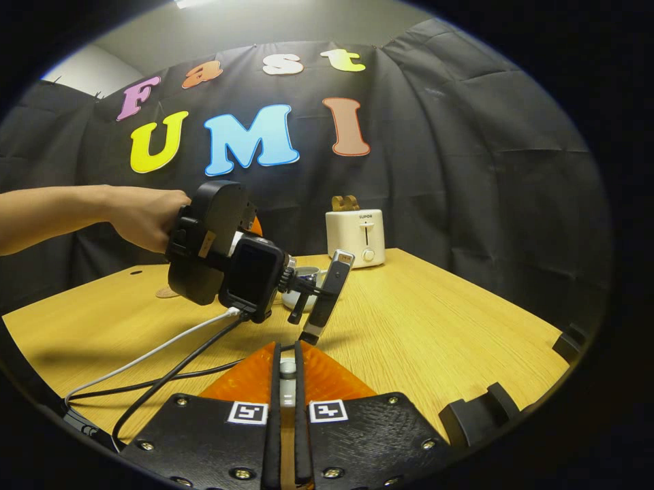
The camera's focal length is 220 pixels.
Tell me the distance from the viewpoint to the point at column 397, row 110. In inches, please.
28.7
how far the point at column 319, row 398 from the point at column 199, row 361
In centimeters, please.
21.0
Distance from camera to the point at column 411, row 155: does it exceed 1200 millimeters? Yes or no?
no
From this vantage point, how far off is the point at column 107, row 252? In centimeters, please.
60.7
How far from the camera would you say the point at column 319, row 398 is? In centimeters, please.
7.4
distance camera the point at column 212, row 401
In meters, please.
0.054
